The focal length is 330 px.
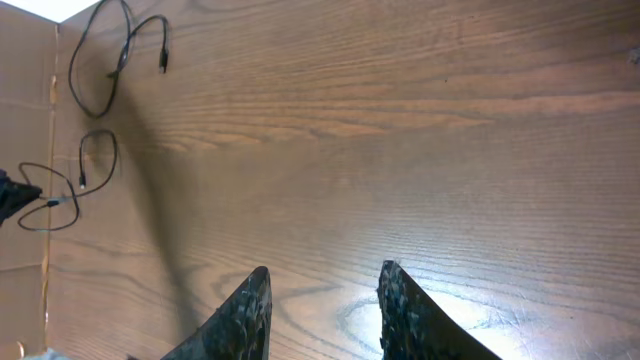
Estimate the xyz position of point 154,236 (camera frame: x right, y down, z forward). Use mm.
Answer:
(-289, 104, 575)

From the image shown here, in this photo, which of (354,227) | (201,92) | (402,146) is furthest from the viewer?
(201,92)

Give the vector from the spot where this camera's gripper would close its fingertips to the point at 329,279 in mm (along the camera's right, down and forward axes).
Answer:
(15, 88, 300)

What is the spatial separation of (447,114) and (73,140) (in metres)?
0.811

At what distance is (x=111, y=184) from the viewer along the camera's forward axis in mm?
655

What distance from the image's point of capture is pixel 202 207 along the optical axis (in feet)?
1.684

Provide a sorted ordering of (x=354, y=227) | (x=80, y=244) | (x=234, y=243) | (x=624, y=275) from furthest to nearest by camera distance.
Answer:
(x=80, y=244) > (x=234, y=243) > (x=354, y=227) > (x=624, y=275)

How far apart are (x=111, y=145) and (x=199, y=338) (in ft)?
2.379

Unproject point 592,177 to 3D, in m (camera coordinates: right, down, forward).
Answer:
(0.233, -0.001, 0.271)

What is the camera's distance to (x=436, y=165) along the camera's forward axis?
1.103ft

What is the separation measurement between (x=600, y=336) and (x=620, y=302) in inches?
1.29

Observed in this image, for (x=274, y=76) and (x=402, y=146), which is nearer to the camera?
(x=402, y=146)

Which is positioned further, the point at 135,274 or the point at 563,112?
the point at 135,274

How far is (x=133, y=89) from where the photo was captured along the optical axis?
0.626 metres

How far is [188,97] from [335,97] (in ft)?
0.915

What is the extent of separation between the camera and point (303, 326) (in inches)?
16.19

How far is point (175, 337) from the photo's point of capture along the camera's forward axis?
53.8 centimetres

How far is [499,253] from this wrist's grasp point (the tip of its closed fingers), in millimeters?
273

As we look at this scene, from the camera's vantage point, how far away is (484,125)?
0.314 metres

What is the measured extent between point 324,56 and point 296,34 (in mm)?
58

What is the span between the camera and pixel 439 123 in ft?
1.102

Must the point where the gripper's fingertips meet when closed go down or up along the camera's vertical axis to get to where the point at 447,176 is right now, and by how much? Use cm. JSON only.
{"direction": "up", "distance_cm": 3.7}

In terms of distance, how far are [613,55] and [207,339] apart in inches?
14.25

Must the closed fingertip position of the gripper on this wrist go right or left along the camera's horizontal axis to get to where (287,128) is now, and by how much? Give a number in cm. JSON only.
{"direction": "left", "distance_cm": 3.9}

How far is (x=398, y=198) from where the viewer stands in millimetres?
355

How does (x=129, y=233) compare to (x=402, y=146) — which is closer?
(x=402, y=146)

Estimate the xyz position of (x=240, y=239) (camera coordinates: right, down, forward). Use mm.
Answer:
(-111, 89, 470)
